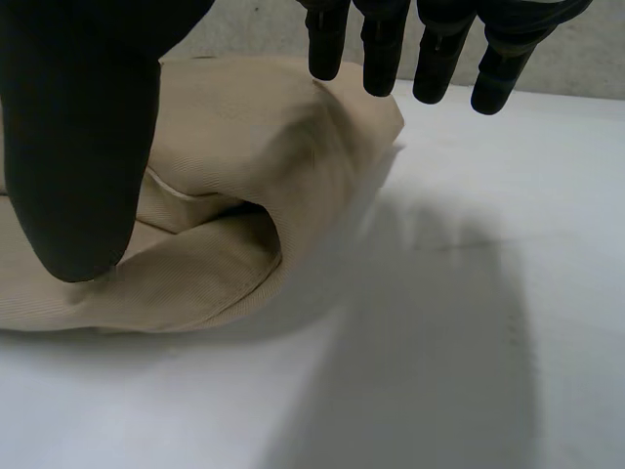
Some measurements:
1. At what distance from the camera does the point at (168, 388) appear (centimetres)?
11.5
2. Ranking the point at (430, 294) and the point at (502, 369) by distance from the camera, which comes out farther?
point at (430, 294)
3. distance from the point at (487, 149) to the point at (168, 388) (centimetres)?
29.0
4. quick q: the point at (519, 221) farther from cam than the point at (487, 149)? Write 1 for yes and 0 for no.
0
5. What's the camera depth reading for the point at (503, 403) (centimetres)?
11.1
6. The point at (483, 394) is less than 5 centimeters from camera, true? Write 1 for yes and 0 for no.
0
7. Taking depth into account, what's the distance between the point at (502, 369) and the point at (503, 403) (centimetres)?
1.3
